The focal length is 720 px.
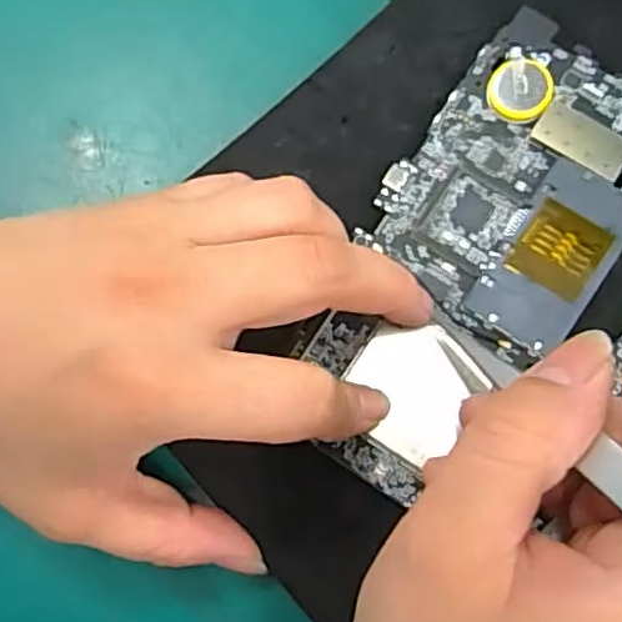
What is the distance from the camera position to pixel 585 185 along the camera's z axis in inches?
8.73

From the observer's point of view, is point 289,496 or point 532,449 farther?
point 289,496

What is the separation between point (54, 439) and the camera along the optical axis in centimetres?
17.7

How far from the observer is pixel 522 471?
14.0cm

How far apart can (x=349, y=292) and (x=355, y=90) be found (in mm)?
94

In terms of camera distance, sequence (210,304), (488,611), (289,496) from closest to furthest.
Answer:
(488,611) < (210,304) < (289,496)

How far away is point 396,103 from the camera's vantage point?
0.824 ft

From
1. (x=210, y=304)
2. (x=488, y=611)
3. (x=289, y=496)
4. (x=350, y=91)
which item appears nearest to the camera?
(x=488, y=611)

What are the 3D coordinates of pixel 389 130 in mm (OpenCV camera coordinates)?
(27, -61, 249)

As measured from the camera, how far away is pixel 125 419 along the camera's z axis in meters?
0.174

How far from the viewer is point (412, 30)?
0.838 feet

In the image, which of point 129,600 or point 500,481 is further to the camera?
point 129,600

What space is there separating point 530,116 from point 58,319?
0.512ft

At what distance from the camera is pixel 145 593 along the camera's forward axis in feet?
0.744

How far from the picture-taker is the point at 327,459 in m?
0.222

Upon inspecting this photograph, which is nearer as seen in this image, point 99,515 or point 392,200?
point 99,515

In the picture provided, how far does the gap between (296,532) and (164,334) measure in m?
0.082

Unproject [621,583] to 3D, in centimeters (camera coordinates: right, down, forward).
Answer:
(5.7, 5.0, 12.6)

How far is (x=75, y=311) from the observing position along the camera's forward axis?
0.177 m

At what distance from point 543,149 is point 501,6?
0.057 m

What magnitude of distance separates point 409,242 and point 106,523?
125 millimetres

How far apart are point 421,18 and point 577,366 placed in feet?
0.510

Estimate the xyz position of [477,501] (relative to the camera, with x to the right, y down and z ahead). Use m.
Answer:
(0.034, 0.039, 0.142)
